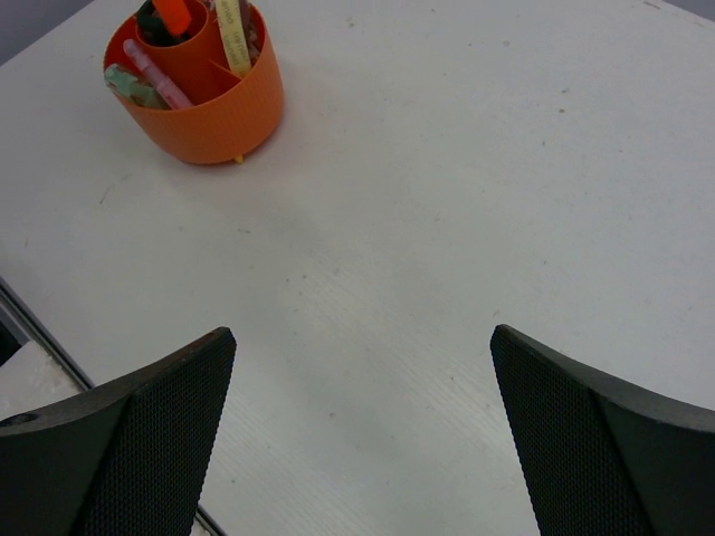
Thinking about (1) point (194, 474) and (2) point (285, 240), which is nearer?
(1) point (194, 474)

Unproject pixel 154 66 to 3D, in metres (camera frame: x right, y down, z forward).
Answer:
(-0.176, -0.173, 0.361)

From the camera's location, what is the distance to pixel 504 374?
136mm

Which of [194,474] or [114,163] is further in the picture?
[114,163]

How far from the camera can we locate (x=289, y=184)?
43.7cm

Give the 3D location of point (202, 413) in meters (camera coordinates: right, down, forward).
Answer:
(-0.045, 0.038, 0.121)

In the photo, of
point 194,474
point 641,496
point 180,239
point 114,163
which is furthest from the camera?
point 114,163

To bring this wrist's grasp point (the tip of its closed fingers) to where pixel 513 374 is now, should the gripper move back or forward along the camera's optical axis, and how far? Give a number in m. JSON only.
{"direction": "back", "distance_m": 0.022}

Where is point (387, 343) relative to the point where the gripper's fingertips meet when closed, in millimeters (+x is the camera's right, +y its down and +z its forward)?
(19, 39, 220)

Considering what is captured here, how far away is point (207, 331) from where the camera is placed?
1.258 ft

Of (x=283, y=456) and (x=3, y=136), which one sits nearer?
(x=283, y=456)

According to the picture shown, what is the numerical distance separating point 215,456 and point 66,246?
0.848ft

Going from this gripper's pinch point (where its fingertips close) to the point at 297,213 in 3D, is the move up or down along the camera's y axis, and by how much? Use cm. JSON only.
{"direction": "up", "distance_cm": 7.7}

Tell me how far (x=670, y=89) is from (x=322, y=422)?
18.89 inches

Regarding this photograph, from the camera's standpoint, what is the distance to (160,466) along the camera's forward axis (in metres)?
0.10

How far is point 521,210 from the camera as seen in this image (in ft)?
1.34

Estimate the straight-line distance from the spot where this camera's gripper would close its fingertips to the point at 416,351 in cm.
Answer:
22.4

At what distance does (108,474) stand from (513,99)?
1.589 ft

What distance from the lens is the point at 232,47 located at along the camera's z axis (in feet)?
1.19

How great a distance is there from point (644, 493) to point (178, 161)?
483mm

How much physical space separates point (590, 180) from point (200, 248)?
1.237 feet

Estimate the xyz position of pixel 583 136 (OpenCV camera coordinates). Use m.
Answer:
(0.217, -0.138, 0.436)

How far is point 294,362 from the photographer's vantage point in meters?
0.37

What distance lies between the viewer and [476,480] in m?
0.33

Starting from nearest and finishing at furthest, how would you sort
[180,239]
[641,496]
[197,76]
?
[641,496] → [197,76] → [180,239]

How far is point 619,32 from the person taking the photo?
0.49 m

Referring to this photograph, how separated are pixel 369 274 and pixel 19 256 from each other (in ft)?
1.13
